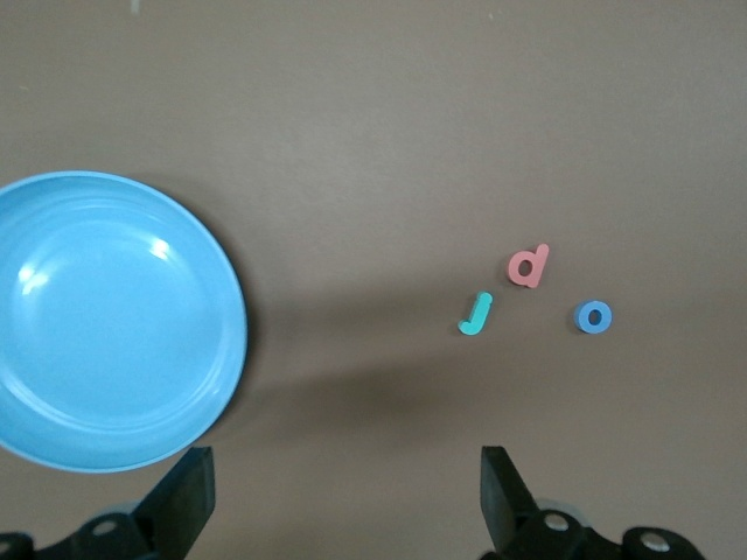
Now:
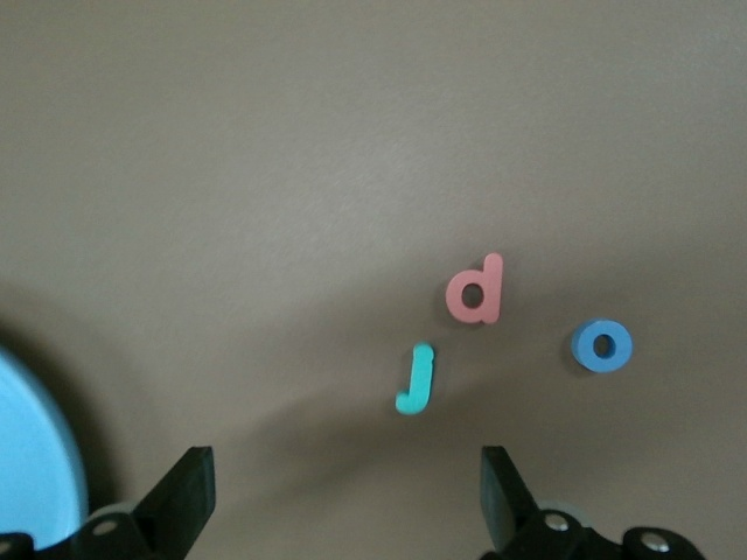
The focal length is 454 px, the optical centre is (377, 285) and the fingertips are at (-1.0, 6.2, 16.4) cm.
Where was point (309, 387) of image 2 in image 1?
[404, 304]
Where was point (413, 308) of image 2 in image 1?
[485, 268]
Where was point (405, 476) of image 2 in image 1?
[452, 375]
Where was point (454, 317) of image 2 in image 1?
[510, 279]
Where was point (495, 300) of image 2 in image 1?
[538, 274]
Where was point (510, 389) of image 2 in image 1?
[532, 332]
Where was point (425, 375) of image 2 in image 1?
[483, 312]
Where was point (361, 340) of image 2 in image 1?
[445, 281]
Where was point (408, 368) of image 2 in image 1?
[472, 306]
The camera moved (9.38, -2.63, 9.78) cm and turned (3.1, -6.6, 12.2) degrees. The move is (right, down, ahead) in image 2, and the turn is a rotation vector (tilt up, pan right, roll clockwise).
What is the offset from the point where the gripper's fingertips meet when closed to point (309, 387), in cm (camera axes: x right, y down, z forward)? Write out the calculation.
Match in image 1: (404, 304)
Lens distortion: small
With the camera's turn undone = (404, 304) rotated by (-3.1, 6.6, -12.2) degrees = (463, 317)
Parallax in x = 463 - 309 = 154 px
Pixels from centre = 463 - 377 = 86 px
Depth = (focal length × move right - pixels from centre × move ahead) / parallax = (454 × 9.38 - 86 × 9.78) / 154 = (4258.52 - 841.08) / 154 = 3417.44 / 154 = 22.2 cm
Right of the camera = (x - centre x) × depth / focal length = (309 - 377) × 22.2 / 454 = -3.3 cm
Down from the camera = (y - centre y) × depth / focal length = (387 - 285) × 22.2 / 454 = 5.0 cm
From the fingertips = (right, down, depth) - fingertips = (-3.3, 5.0, 22.2) - (-1.0, 6.2, 16.4) = (-2.3, -1.2, 5.8) cm
Is that point where the fingertips would close? no
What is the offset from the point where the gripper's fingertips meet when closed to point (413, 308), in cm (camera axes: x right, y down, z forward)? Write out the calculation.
Match in image 1: (485, 268)
Lens distortion: small
With the camera's turn undone = (485, 268) rotated by (-3.1, 6.6, -12.2) degrees = (538, 263)
Parallax in x = 538 - 413 = 125 px
Pixels from centre = 538 - 377 = 161 px
Depth = (focal length × move right - pixels from centre × move ahead) / parallax = (454 × 9.38 - 161 × 9.78) / 125 = (4258.52 - 1574.58) / 125 = 2683.94 / 125 = 21.5 cm
Right of the camera = (x - centre x) × depth / focal length = (413 - 377) × 21.5 / 454 = 1.7 cm
Down from the camera = (y - centre y) × depth / focal length = (308 - 285) × 21.5 / 454 = 1.1 cm
From the fingertips = (right, down, depth) - fingertips = (1.7, 1.1, 21.5) - (-1.0, 6.2, 16.4) = (2.7, -5.1, 5.1) cm
Is that point where the fingertips would close? no
